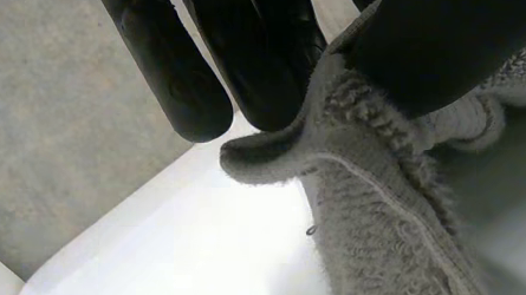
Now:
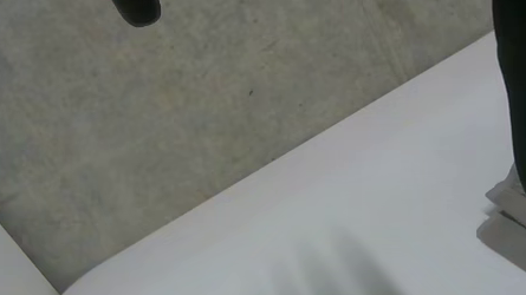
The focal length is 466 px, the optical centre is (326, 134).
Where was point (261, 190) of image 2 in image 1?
[208, 154]
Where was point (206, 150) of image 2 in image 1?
[151, 123]
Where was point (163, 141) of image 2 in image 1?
[106, 119]
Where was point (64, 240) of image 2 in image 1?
[22, 229]
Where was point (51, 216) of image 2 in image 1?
[4, 207]
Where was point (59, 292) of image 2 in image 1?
[24, 279]
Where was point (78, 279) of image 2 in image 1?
[43, 265]
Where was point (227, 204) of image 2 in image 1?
[177, 172]
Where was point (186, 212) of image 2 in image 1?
[140, 187]
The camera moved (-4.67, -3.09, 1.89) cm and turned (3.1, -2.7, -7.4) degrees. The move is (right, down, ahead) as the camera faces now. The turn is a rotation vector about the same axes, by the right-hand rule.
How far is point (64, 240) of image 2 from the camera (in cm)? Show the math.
In image 1: (22, 229)
Lens distortion: small
Corrected for the turn = (22, 229) rotated by (-3.1, 2.7, 7.4) degrees = (39, 214)
Parallax in y = 214 - 240 = -26 px
Pixels from centre = 214 - 134 = 80 px
Depth = (focal length * move down - pixels from centre * move ahead) / parallax = (466 * (-3.09) - 80 * 1.89) / (-26) = (-1439.94 - 151.2) / (-26) = -1591.14 / (-26) = 61.2 cm
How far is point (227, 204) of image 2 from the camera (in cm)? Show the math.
In image 1: (177, 172)
Lens distortion: small
Corrected for the turn = (177, 172) rotated by (-3.1, 2.7, 7.4) degrees = (195, 179)
Parallax in x = 195 - 227 = -32 px
Pixels from centre = 195 - 326 = -131 px
Depth = (focal length * move right - pixels from centre * move ahead) / parallax = (466 * (-4.67) - (-131) * 1.89) / (-32) = (-2176.22 - (-247.59)) / (-32) = -1928.63 / (-32) = 60.3 cm
